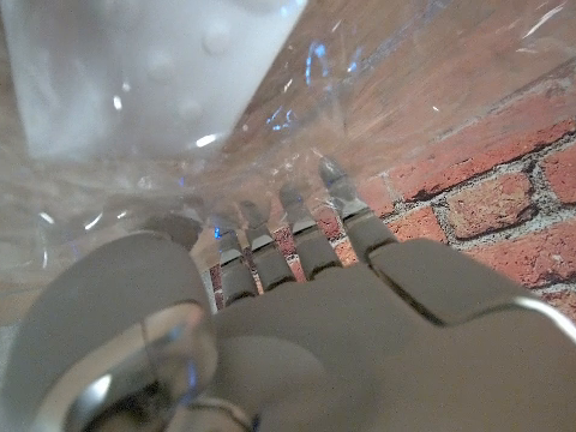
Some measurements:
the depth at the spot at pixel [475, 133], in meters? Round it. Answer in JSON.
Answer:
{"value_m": 0.38}
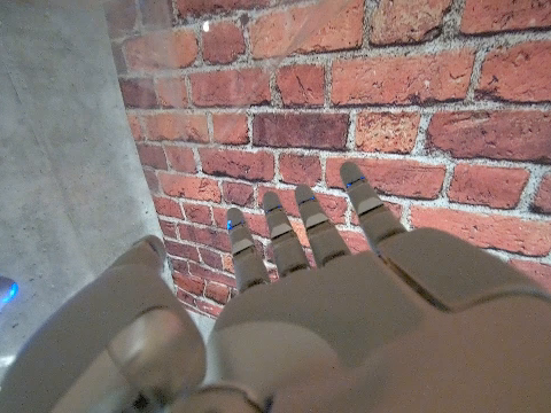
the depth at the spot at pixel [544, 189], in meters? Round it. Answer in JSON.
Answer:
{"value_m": 0.35}
